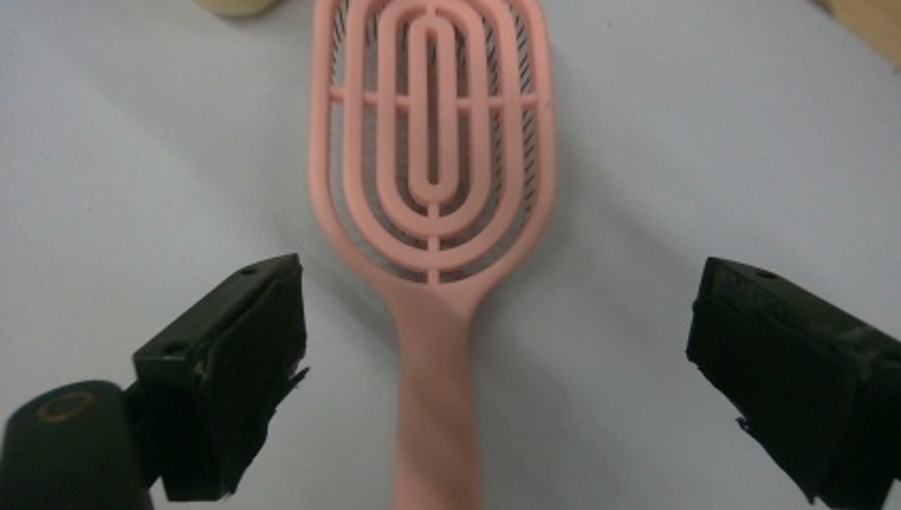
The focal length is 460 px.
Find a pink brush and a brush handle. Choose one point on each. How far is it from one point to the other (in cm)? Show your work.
Pink brush: at (432, 147), depth ~ 14.0 cm
Brush handle: at (436, 483), depth ~ 12.6 cm
Difference in the image plane ~ 9.5 cm
Depth difference = 14.0 - 12.6 = 1.4 cm
Total distance = sqrt(difference in the image plane**2 + depth difference**2) = sqrt(9.5**2 + 1.4**2) = 9.6 cm
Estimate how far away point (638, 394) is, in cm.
16.2
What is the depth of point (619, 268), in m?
0.170
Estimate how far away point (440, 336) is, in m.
0.136
